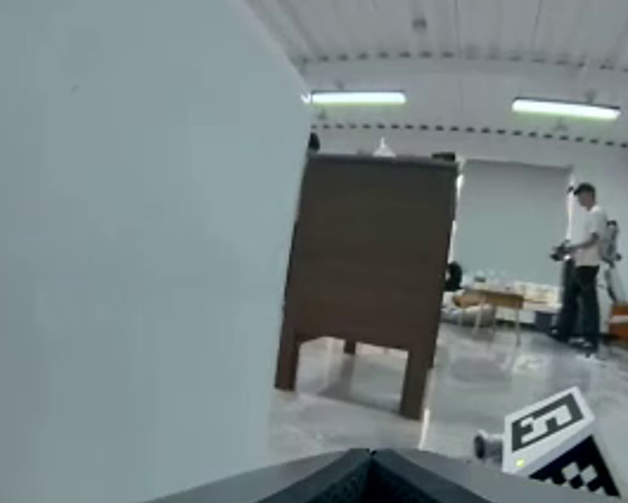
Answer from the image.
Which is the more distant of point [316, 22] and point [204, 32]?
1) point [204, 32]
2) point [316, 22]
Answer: 2
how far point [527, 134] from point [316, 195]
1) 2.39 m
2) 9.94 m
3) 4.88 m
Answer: 3
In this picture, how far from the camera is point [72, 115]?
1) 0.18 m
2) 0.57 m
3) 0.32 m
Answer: 1
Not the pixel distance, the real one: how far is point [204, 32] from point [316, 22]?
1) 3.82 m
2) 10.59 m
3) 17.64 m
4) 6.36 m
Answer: 1
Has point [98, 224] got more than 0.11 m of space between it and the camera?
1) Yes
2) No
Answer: 1
